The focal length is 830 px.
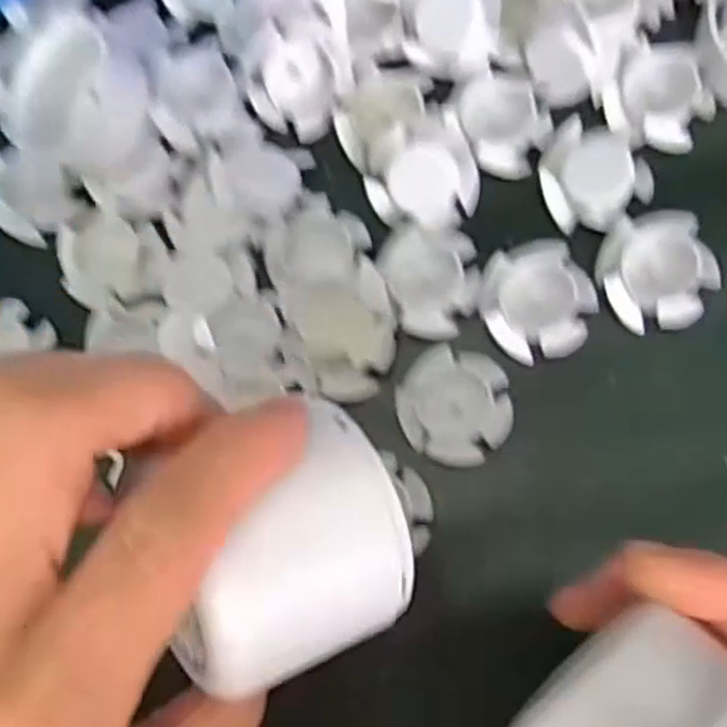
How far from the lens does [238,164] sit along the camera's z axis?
0.33 meters

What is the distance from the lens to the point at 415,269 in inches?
12.88

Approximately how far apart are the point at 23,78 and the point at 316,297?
149 millimetres

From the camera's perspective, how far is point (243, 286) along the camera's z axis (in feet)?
1.07

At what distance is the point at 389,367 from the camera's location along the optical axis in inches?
12.55

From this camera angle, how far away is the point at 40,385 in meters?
0.14

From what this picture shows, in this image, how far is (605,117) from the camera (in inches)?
13.09

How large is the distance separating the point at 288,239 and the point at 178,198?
0.169 feet

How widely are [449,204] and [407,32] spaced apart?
0.07 metres

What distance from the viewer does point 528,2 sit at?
1.102 feet

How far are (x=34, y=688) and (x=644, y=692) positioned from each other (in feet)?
0.37

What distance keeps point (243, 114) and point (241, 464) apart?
22.3 centimetres

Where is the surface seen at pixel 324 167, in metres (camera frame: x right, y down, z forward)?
(-0.015, -0.075, 0.341)

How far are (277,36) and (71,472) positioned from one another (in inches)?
9.20

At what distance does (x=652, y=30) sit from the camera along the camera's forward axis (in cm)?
33.6

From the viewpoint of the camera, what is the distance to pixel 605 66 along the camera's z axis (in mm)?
319

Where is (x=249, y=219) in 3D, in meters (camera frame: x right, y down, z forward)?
(-0.044, -0.054, 0.331)

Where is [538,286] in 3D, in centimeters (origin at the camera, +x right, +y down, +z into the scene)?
(6.5, -2.7, 31.3)
